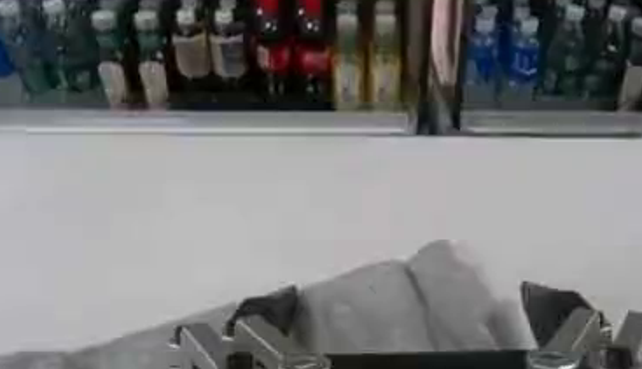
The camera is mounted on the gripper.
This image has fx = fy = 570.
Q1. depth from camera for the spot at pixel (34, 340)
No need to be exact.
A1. Its depth is about 8 inches.

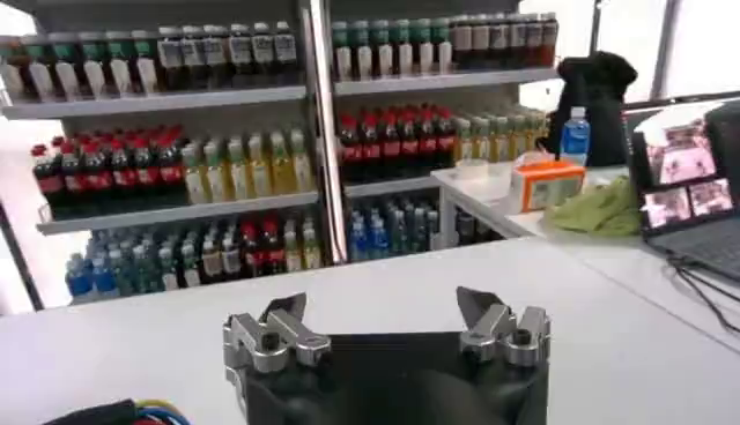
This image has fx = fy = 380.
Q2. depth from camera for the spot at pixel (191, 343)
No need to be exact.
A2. Its depth is about 19 inches.

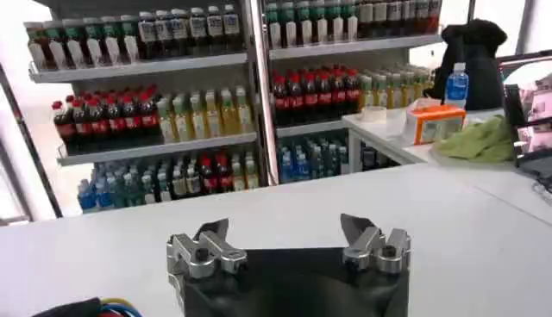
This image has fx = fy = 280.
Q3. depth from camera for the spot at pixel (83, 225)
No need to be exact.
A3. Its depth is about 22 inches.

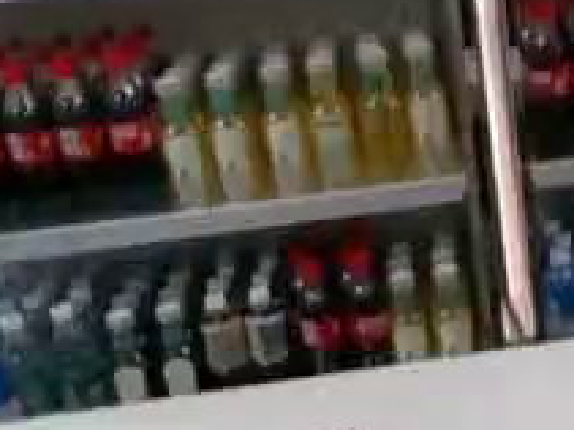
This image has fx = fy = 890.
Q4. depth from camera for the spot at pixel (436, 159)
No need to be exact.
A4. Its depth is about 53 inches.

